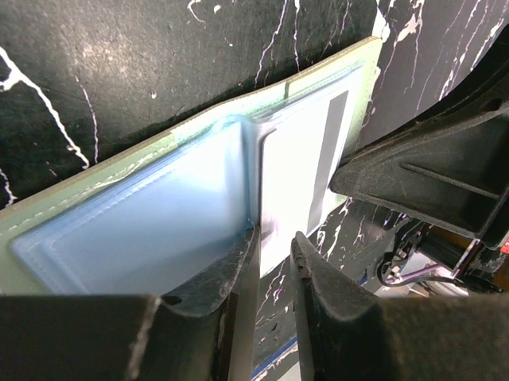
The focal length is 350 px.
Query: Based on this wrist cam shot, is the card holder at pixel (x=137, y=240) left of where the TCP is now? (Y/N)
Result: Y
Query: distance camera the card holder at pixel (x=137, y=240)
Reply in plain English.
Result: That's 10.9 cm.
